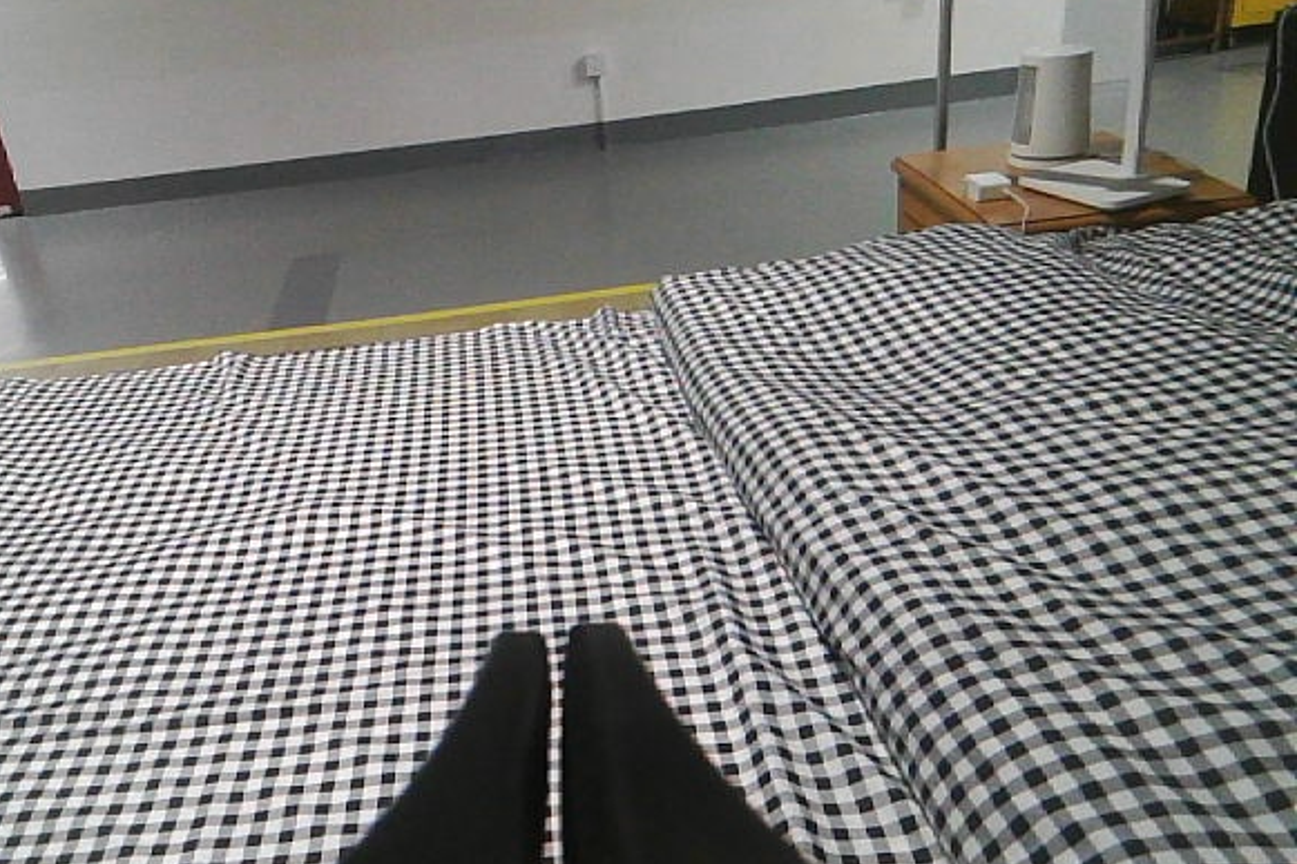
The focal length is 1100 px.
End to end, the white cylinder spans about 0.18 meters.
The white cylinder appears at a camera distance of 1.80 meters.
